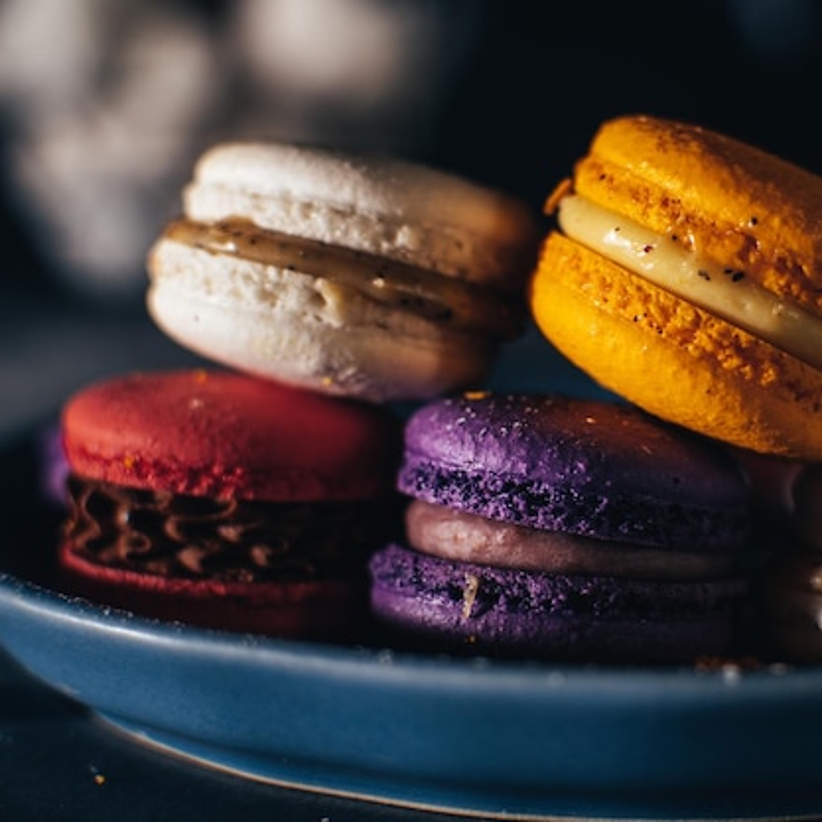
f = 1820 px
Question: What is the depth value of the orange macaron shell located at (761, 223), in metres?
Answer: 0.226 m

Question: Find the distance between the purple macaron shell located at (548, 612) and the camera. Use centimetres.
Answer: 22.1 cm

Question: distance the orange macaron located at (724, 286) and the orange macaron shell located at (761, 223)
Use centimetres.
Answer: 0.9 cm

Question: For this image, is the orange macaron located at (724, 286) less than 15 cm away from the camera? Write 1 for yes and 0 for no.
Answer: 0

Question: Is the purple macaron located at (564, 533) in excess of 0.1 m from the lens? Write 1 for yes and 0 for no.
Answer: 1

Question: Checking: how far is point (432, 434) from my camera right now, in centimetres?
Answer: 23.2 cm

